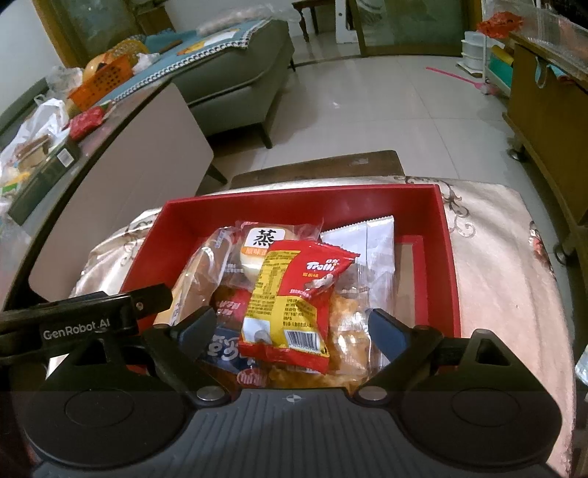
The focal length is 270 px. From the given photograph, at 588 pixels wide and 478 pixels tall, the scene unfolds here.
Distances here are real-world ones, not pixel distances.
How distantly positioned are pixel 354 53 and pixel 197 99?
1232 mm

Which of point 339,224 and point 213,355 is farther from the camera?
point 339,224

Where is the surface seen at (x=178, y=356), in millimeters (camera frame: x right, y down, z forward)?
(-34, 32, 72)

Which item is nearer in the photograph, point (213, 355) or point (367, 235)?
point (213, 355)

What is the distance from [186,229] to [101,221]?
228 millimetres

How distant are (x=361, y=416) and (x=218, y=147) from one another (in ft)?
3.556

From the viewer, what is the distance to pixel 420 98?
0.901m

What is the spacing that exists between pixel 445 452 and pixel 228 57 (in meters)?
0.814

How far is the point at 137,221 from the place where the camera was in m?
0.369

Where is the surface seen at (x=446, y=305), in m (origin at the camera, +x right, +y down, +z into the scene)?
(0.101, 0.037, 0.157)

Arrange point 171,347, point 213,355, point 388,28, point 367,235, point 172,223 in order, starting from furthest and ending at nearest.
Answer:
point 388,28 > point 172,223 > point 367,235 > point 213,355 > point 171,347

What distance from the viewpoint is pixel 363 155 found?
398mm

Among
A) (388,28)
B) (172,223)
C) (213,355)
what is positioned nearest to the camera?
(213,355)

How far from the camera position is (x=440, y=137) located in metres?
0.739

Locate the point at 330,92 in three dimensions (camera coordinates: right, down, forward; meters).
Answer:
(0.168, -0.706, 1.082)

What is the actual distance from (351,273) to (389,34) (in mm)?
1718

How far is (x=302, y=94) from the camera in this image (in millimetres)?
1129

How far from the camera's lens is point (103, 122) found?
0.477 m

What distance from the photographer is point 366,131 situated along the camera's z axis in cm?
84.2

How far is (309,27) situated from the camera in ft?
6.521

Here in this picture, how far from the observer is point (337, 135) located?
0.868 meters

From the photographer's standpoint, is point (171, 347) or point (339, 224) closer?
point (171, 347)

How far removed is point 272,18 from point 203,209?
102.7 centimetres
